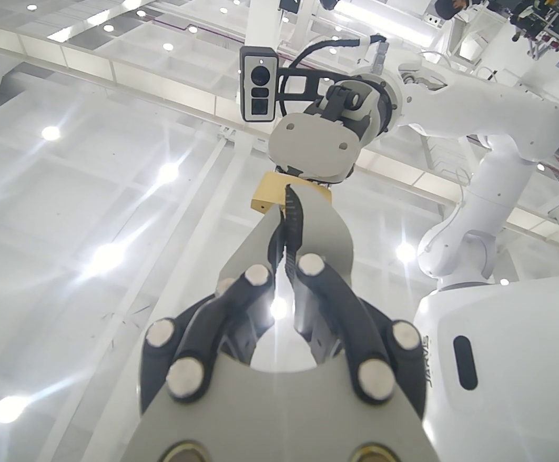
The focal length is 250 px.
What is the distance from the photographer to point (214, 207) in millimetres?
4653

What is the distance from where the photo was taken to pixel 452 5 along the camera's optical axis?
1.886m

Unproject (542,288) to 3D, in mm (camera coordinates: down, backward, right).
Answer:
(80, -315, 354)

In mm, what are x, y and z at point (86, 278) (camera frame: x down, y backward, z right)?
(661, -3525, -2679)

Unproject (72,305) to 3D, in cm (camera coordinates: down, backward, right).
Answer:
(99.5, -335.8, -274.3)

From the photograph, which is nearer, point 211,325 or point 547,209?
point 211,325

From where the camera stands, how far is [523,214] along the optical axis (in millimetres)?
4666

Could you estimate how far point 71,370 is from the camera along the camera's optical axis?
3120mm

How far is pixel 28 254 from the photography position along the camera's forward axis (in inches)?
132.42

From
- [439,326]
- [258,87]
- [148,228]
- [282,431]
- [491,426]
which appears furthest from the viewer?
[148,228]

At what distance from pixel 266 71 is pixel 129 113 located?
5.768 meters

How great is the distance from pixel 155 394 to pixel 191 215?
469.8 cm

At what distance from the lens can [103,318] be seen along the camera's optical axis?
11.268 ft

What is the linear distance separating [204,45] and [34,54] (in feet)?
10.928

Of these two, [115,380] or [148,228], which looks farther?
[148,228]

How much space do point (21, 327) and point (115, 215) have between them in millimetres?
1833

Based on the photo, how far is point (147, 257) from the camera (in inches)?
154.07

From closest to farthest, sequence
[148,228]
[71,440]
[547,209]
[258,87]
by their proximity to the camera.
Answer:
1. [258,87]
2. [71,440]
3. [148,228]
4. [547,209]

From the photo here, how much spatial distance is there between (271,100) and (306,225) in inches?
7.63

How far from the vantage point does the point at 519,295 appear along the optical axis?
33.1 cm

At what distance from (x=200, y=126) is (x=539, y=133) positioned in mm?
5535

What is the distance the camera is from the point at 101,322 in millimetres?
3407

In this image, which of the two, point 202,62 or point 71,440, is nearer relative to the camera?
point 71,440
